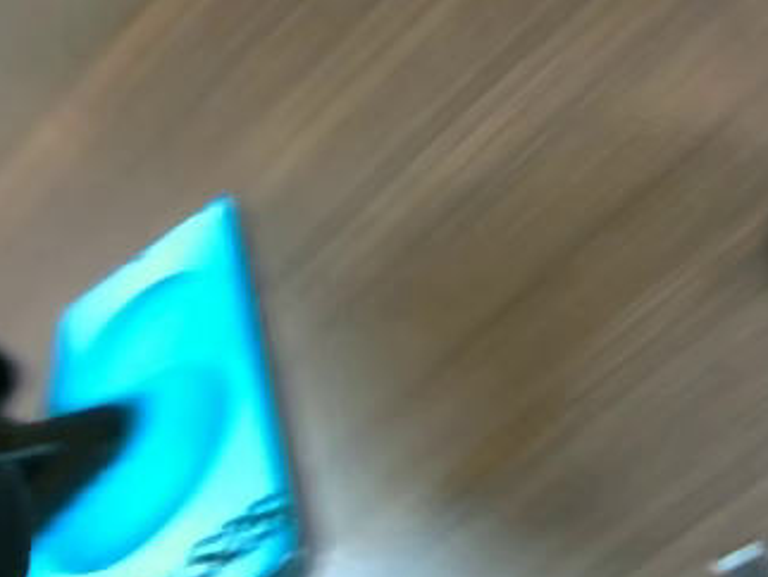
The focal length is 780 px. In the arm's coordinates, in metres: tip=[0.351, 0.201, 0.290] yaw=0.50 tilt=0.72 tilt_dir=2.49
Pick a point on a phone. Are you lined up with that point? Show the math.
Phone: at (170, 554)
Where the gripper would land if lowered vertically: (618, 433)
Gap right in the image ≈ -0.060 m
Gap up in the image ≈ -0.014 m
Image right, in the arm's axes = (cos(yaw), sin(yaw)) = (cos(0.50), sin(0.50)) = (0.878, 0.479)
Image up, in the arm's axes = (-sin(yaw), cos(yaw)) = (-0.479, 0.878)
Move = gap right * image right + gap up * image up = -0.060 * (0.878, 0.479) + (-0.014) * (-0.479, 0.878) = (-0.046, -0.041) m
Target = tip + move = (0.351, 0.201) + (-0.046, -0.041) = (0.305, 0.160) m
Distance to move = sqrt((-0.046)^2 + (-0.041)^2) = 0.062 m
Lined up (within 0.02 m)? 0.062 >= 0.02, so no
